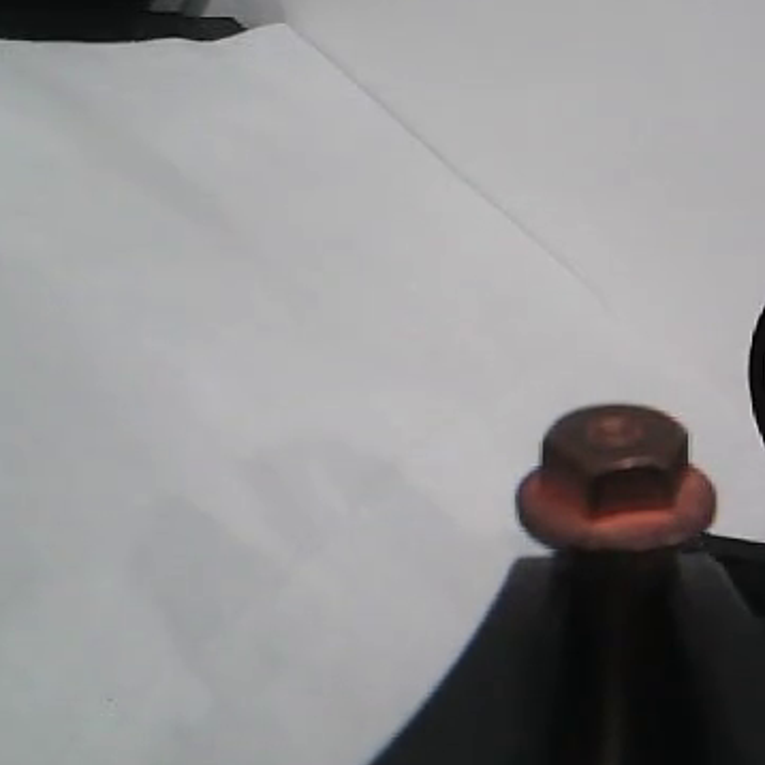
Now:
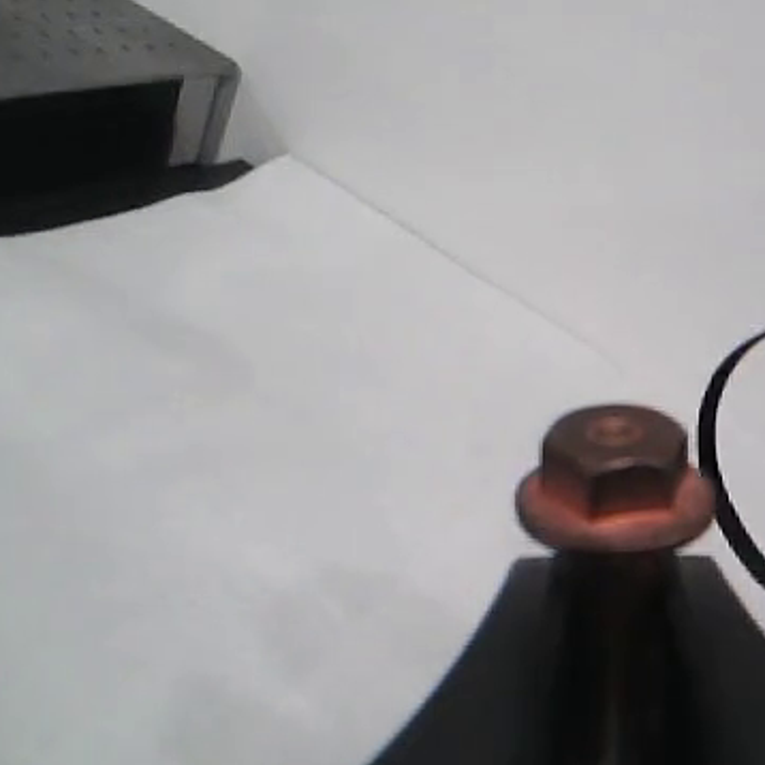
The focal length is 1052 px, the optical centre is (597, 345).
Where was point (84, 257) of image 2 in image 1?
[71, 80]
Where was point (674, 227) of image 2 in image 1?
[692, 163]
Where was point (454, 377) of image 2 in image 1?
[451, 280]
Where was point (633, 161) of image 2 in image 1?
[662, 87]
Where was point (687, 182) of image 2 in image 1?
[715, 118]
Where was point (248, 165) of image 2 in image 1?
[240, 25]
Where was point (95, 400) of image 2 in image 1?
[84, 231]
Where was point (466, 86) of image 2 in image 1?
out of view
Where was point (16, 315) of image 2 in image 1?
out of view
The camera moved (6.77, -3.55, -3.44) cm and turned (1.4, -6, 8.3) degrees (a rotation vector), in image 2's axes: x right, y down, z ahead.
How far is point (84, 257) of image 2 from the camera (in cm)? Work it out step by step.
Same point in image 1: (71, 80)
Lens distortion: small
With the camera's turn undone = (71, 80) rotated by (-1.4, 6, -8.3) degrees = (175, 185)
Shift in x = 175 - 84 = 91 px
Pixels from centre = 175 - 597 = -422 px
Depth = (focal length × move right - pixels from centre × move ahead) / shift = (1052 × 6.77 - (-422) × (-3.44)) / 91 = (7122.04 - 1451.68) / 91 = 5670.36 / 91 = 62.3 cm
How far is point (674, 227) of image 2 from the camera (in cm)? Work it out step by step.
Same point in image 1: (692, 163)
Lens distortion: small
With the camera's turn undone = (692, 163) rotated by (-1.4, 6, -8.3) degrees = (778, 167)
Shift in x = 778 - 674 = 104 px
Pixels from centre = 778 - 597 = 181 px
Depth = (focal length × move right - pixels from centre × move ahead) / shift = (1052 × 6.77 - 181 × (-3.44)) / 104 = (7122.04 - (-622.64)) / 104 = 7744.68 / 104 = 74.5 cm
